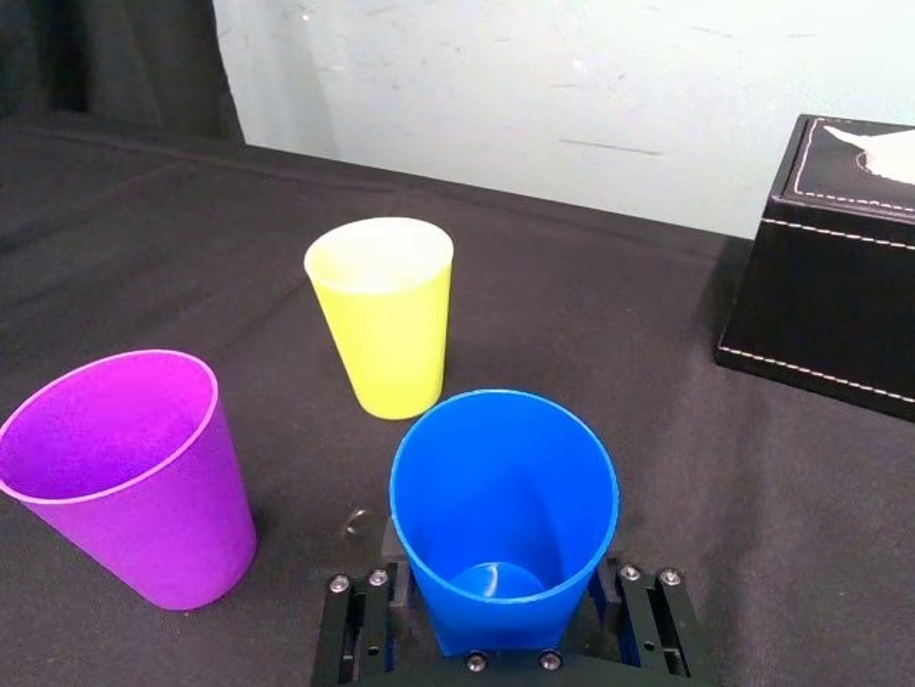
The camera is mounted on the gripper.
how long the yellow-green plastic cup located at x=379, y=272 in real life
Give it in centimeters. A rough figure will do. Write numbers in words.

Nine centimetres

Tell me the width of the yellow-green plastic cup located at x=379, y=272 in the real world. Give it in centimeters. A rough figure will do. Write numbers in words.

Five centimetres

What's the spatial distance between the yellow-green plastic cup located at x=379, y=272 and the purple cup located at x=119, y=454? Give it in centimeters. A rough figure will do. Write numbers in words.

Thirteen centimetres

